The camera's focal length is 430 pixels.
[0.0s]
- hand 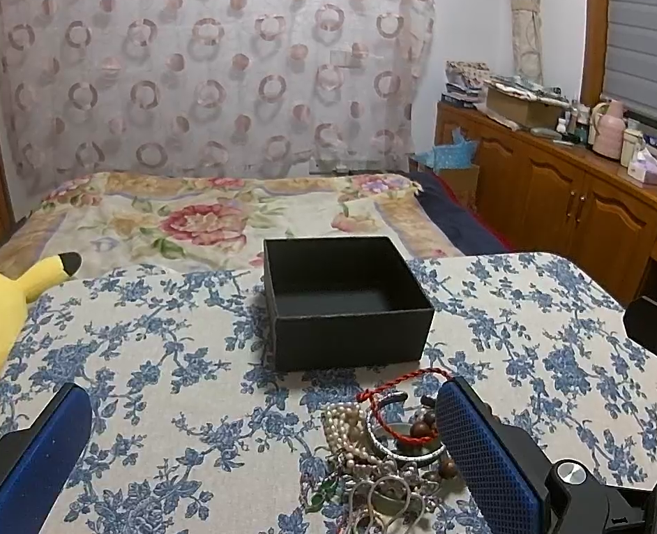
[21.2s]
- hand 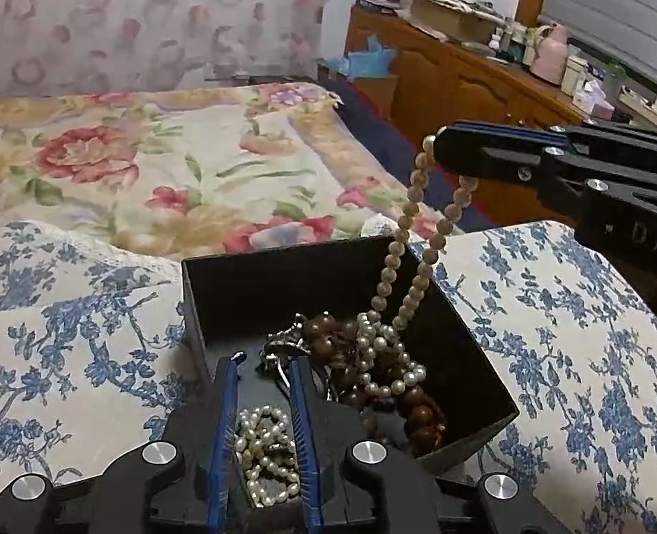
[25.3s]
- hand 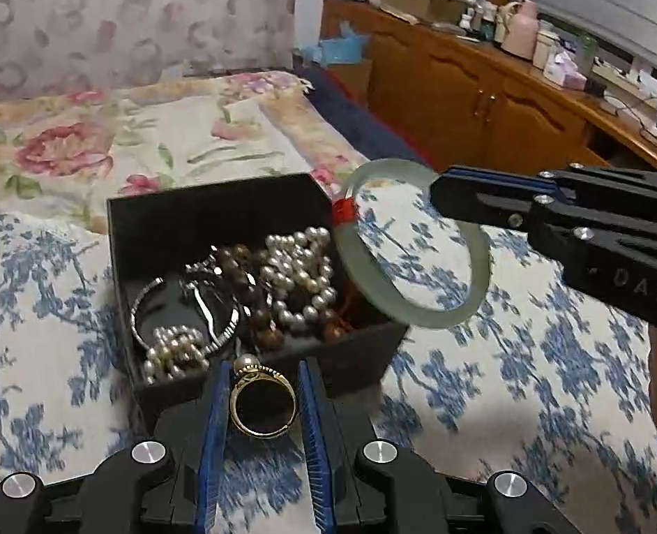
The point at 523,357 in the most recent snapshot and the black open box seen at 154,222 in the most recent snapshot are 0.26 m apart.
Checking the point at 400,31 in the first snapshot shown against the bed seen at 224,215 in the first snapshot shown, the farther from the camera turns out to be the point at 400,31 in the first snapshot shown.
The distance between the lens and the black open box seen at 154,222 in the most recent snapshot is 0.24 m.
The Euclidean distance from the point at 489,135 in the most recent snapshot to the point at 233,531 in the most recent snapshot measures 1.56 m.
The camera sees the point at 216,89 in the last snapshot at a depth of 1.24 m.
